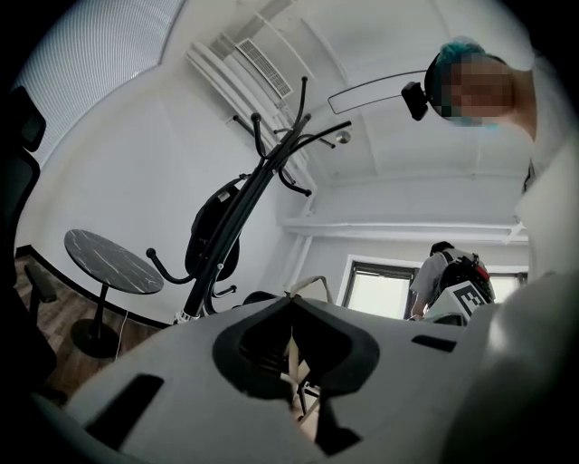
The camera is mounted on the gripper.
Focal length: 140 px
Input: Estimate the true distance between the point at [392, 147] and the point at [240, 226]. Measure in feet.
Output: 8.2
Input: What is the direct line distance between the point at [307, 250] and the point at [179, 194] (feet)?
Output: 6.2
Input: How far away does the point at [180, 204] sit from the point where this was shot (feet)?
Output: 4.0
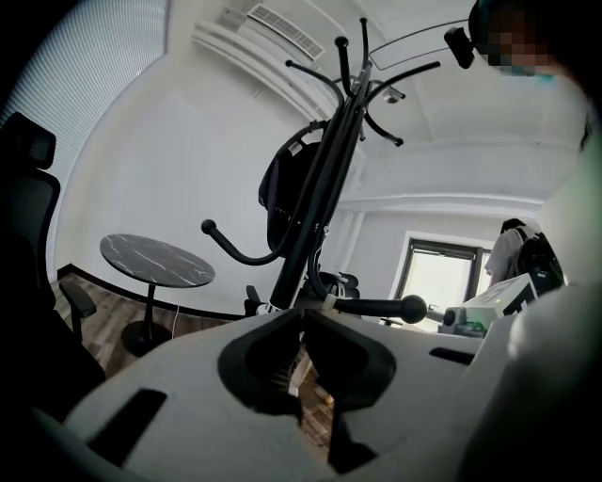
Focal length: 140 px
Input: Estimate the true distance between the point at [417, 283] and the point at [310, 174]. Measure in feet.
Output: 6.9
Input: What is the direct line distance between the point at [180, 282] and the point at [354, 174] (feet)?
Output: 7.6
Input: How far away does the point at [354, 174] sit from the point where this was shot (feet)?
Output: 6.5
